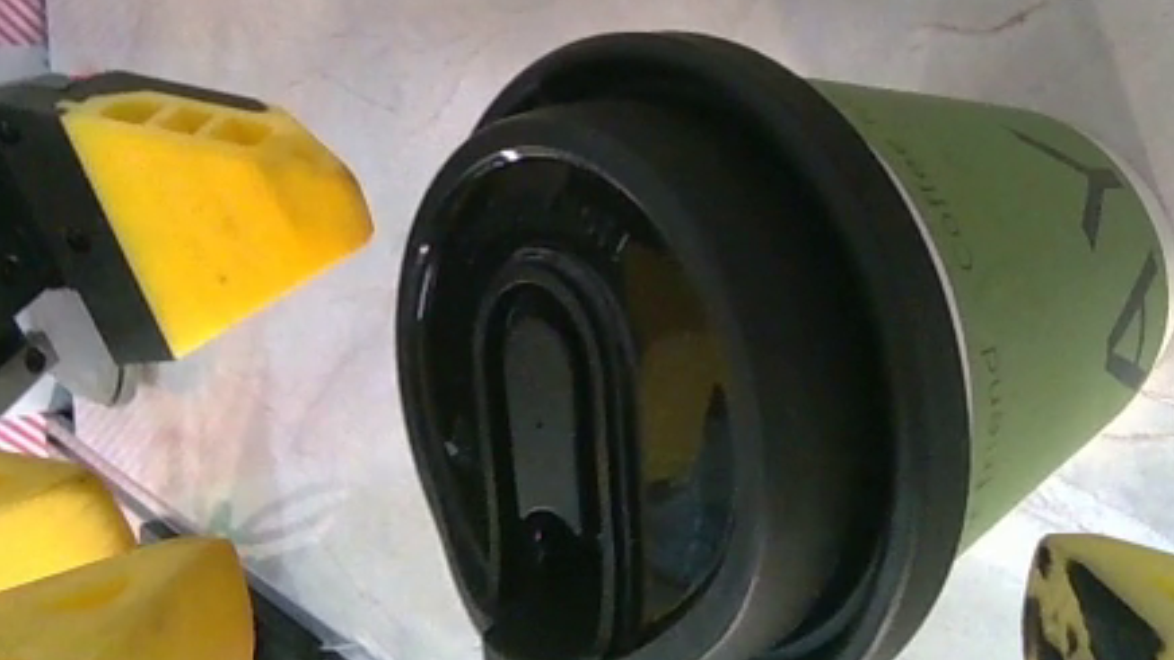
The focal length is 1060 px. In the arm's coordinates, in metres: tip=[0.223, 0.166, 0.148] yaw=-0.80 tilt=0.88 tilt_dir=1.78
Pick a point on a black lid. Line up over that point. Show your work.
Black lid: at (650, 343)
Spot straight below the gripper: (765, 536)
Offset right in the image ≈ -0.017 m
Offset up in the image ≈ 0.017 m
Image right, in the arm's axes = (cos(yaw), sin(yaw)) = (cos(-0.80), sin(-0.80)) = (0.697, -0.717)
Image up, in the arm's axes = (-sin(yaw), cos(yaw)) = (0.717, 0.697)
Move = offset right × image right + offset up × image up = -0.017 × (0.697, -0.717) + 0.017 × (0.717, 0.697) = (0.000, 0.024) m
Goal = tip + move = (0.223, 0.166) + (0.000, 0.024) = (0.223, 0.190) m
Distance to move = √(0.000² + 0.024²) = 0.024 m
Lined up before moving (within 0.02 m)? 0.024 ≥ 0.02, so no
